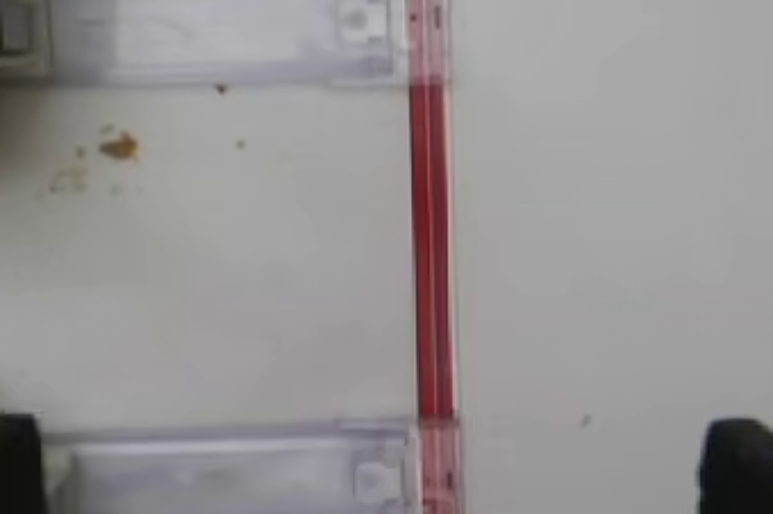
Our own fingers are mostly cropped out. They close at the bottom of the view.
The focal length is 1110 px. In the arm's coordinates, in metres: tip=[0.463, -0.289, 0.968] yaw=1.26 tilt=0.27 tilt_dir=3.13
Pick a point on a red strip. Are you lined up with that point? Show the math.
Red strip: at (426, 210)
Going straight down, the gripper lands at: (426, 229)
Gap right in the picture ≈ 0.000 m
Gap up in the picture ≈ 0.005 m
Picture right, in the arm's axes = (cos(yaw), sin(yaw)) = (cos(1.26), sin(1.26)) = (0.306, 0.952)
Picture up, in the arm's axes = (-sin(yaw), cos(yaw)) = (-0.952, 0.306)
Move = gap right * picture right + gap up * picture up = 0.000 * (0.306, 0.952) + 0.005 * (-0.952, 0.306) = (-0.005, 0.002) m
Goal = tip + move = (0.463, -0.289) + (-0.005, 0.002) = (0.458, -0.287) m
Distance to move = sqrt((-0.005)^2 + 0.002^2) = 0.005 m
Lined up (within 0.02 m)? 0.005 < 0.02, so yes
